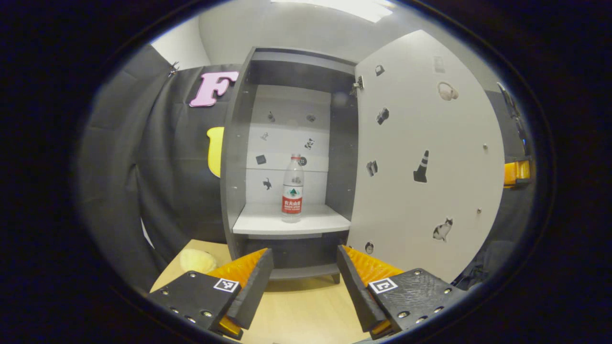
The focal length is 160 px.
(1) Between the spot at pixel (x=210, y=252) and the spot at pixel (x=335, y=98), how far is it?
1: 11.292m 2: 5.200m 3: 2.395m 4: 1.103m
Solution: 4
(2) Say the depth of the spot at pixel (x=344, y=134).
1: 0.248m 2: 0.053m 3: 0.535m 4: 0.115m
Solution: 3
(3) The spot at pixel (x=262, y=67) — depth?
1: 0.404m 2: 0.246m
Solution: 1
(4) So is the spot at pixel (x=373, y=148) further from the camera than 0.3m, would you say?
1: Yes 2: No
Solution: 1
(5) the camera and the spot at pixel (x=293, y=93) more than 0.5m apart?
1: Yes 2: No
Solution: 1
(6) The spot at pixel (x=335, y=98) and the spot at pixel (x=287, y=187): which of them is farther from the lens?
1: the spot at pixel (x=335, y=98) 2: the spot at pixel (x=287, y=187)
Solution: 1
